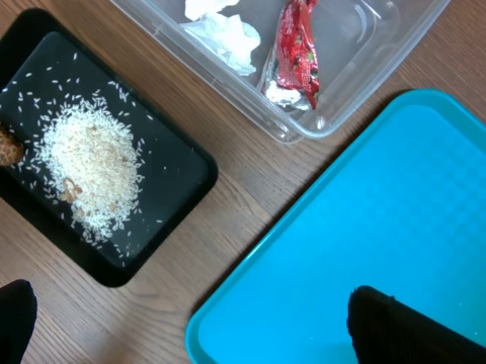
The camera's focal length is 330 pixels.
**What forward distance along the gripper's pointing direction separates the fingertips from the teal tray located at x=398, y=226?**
9.7in

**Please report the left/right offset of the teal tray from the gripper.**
right 9.3in

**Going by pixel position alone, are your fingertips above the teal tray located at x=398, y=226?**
no

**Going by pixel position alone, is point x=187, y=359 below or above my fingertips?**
below

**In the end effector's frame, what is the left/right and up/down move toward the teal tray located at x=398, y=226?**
right 9.3in; down 5.5in

